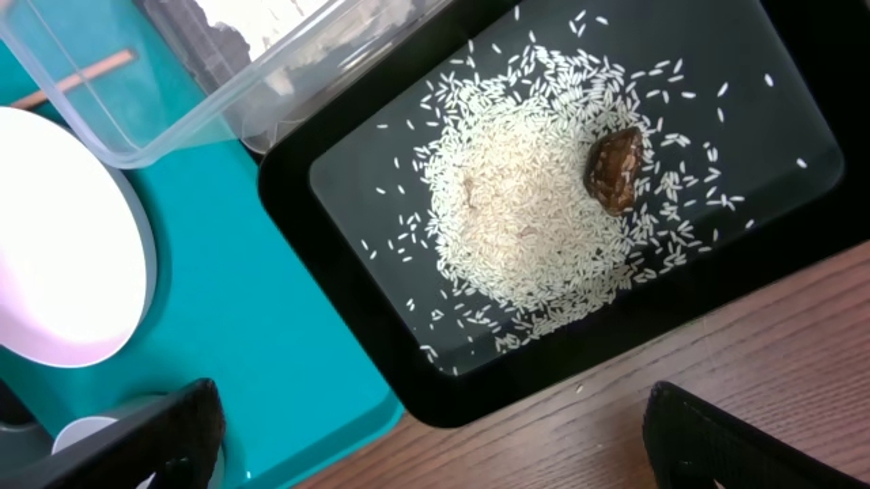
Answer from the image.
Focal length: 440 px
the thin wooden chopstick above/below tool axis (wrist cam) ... up 6.5 centimeters
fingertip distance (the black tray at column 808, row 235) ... 22.1 centimeters
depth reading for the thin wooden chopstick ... 21.7 centimeters
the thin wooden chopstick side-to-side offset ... left 15.4 centimeters
